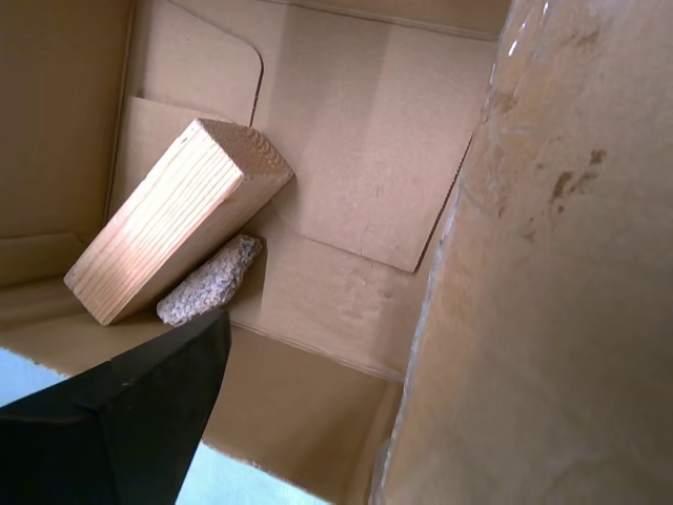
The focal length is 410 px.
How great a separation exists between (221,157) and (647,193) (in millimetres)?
160

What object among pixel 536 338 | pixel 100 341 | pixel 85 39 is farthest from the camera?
pixel 85 39

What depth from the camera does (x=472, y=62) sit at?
21.0cm

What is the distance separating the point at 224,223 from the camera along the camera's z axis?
21.9 cm

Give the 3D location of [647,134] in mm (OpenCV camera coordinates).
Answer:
(58, -23, 77)

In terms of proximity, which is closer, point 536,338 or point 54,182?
point 536,338

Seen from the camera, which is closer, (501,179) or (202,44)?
(501,179)

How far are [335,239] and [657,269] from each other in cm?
18.0

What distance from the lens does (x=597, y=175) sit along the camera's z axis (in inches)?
3.32

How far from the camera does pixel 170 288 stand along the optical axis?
24.8 centimetres

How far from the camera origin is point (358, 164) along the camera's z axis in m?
0.23

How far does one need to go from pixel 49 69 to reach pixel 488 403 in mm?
268

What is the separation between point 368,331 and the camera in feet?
0.81

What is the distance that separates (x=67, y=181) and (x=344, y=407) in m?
0.21

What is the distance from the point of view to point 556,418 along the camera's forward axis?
0.287 ft

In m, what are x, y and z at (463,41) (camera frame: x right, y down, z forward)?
(0.062, -0.111, 0.210)

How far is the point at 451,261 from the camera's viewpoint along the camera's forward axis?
0.12m

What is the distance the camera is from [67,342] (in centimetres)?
20.0

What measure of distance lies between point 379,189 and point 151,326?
0.15 metres

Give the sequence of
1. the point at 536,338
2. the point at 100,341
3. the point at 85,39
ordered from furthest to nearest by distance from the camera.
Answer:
the point at 85,39 > the point at 100,341 > the point at 536,338

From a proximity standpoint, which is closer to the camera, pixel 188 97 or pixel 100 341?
pixel 100 341

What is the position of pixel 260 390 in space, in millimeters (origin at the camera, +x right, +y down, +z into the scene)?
(-42, 68, 205)

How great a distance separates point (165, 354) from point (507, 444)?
0.264ft
